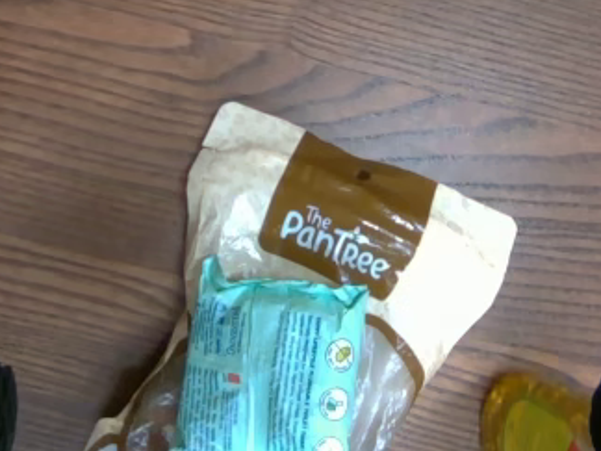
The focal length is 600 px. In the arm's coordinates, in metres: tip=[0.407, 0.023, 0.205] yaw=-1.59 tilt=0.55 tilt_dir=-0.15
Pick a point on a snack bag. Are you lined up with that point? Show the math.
Snack bag: at (305, 212)
Where the gripper would land: (261, 290)
Offset right in the image ≈ 0.019 m
Offset up in the image ≈ 0.032 m
Image right, in the arm's axes = (cos(yaw), sin(yaw)) = (cos(-1.59), sin(-1.59)) = (-0.019, -1.000)
Image up, in the arm's axes = (-sin(yaw), cos(yaw)) = (1.000, -0.019)
Move = offset right × image right + offset up × image up = 0.019 × (-0.019, -1.000) + 0.032 × (1.000, -0.019) = (0.032, -0.020) m
Target = tip + move = (0.407, 0.023) + (0.032, -0.020) = (0.439, 0.003) m
Distance to move = √(0.032² + (-0.020)²) = 0.038 m
Lined up (within 0.02 m)? 0.038 ≥ 0.02, so no
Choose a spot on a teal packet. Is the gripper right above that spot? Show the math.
Teal packet: at (268, 403)
Where the gripper would land: (261, 290)
Offset right in the image ≈ 0.003 m
Offset up in the image ≈ -0.045 m
Image right, in the arm's axes = (cos(yaw), sin(yaw)) = (cos(-1.59), sin(-1.59)) = (-0.019, -1.000)
Image up, in the arm's axes = (-sin(yaw), cos(yaw)) = (1.000, -0.019)
Move = offset right × image right + offset up × image up = 0.003 × (-0.019, -1.000) + (-0.045) × (1.000, -0.019) = (-0.045, -0.002) m
Target = tip + move = (0.407, 0.023) + (-0.045, -0.002) = (0.362, 0.021) m
Distance to move = √((-0.045)² + (-0.002)²) = 0.045 m
Lined up (within 0.02 m)? 0.045 ≥ 0.02, so no
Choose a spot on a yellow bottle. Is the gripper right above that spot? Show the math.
Yellow bottle: at (537, 440)
Where the gripper would land: (261, 290)
Offset right in the image ≈ 0.117 m
Offset up in the image ≈ -0.064 m
Image right, in the arm's axes = (cos(yaw), sin(yaw)) = (cos(-1.59), sin(-1.59)) = (-0.019, -1.000)
Image up, in the arm's axes = (-sin(yaw), cos(yaw)) = (1.000, -0.019)
Move = offset right × image right + offset up × image up = 0.117 × (-0.019, -1.000) + (-0.064) × (1.000, -0.019) = (-0.066, -0.116) m
Target = tip + move = (0.407, 0.023) + (-0.066, -0.116) = (0.341, -0.093) m
Distance to move = √((-0.066)² + (-0.116)²) = 0.133 m
Lined up (within 0.02 m)? 0.133 ≥ 0.02, so no
